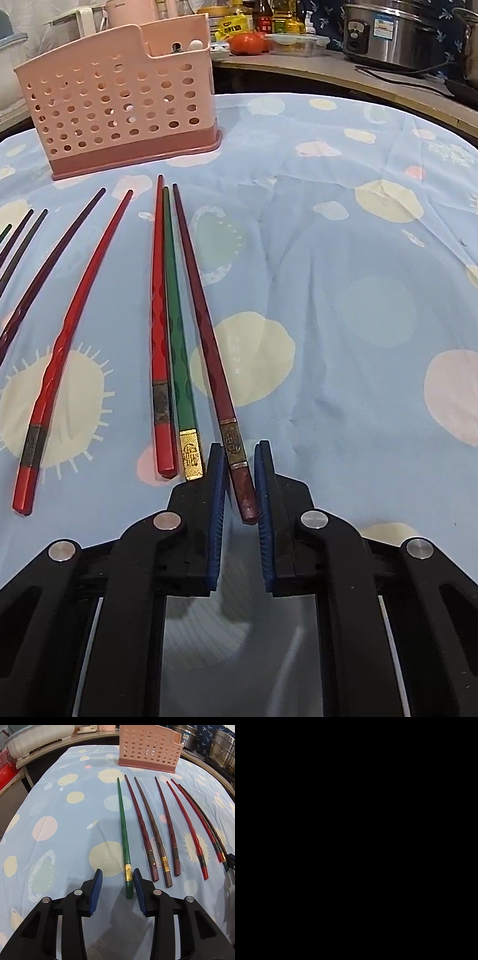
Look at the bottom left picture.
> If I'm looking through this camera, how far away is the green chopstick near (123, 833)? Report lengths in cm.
15.5
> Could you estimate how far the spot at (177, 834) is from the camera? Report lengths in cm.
16.1
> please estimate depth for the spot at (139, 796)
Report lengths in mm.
197
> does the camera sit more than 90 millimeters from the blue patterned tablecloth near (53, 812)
Yep
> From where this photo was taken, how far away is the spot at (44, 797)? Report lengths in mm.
188
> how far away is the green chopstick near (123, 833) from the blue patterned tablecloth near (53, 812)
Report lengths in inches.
5.0
